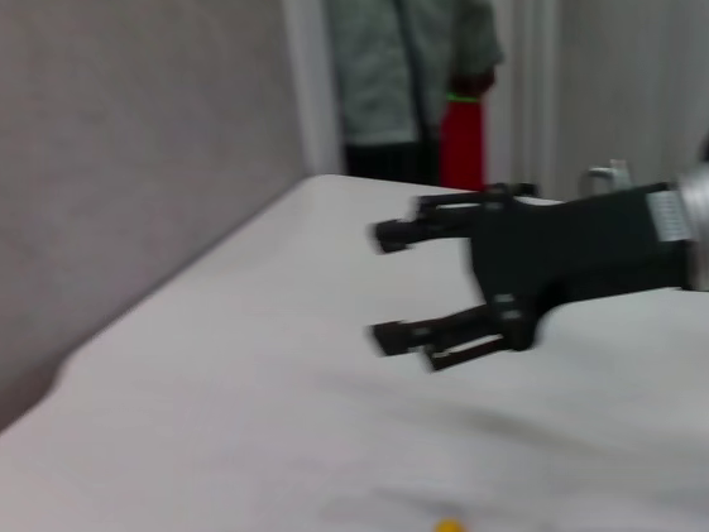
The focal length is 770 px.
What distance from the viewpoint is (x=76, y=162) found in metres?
0.341

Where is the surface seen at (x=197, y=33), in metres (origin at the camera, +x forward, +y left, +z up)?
(0.399, 0.081, 0.120)

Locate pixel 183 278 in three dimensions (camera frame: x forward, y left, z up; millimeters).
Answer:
(403, 90, -7)

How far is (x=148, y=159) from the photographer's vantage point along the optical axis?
380 millimetres

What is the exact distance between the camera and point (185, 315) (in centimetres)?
37.2

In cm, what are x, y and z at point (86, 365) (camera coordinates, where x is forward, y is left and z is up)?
(34.2, 12.0, -4.5)

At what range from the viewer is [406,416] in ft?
0.960

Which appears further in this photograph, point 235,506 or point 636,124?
point 636,124

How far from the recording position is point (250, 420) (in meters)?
0.298

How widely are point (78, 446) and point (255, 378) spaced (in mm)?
74

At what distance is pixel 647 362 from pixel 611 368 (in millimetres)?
15

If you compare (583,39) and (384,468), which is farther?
(583,39)

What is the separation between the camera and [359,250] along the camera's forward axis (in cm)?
41.0

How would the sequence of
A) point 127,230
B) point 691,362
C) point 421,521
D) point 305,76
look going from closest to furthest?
point 421,521 → point 691,362 → point 127,230 → point 305,76

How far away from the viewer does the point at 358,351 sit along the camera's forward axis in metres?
0.330

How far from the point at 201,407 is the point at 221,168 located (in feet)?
0.548

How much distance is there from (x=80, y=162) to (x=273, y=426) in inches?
5.92

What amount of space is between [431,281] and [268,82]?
16.9cm

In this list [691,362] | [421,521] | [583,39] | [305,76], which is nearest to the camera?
[421,521]

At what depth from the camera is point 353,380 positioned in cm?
31.3

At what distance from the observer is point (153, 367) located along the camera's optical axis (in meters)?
0.336

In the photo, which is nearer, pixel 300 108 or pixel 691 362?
pixel 691 362

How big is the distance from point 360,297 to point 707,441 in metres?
0.160
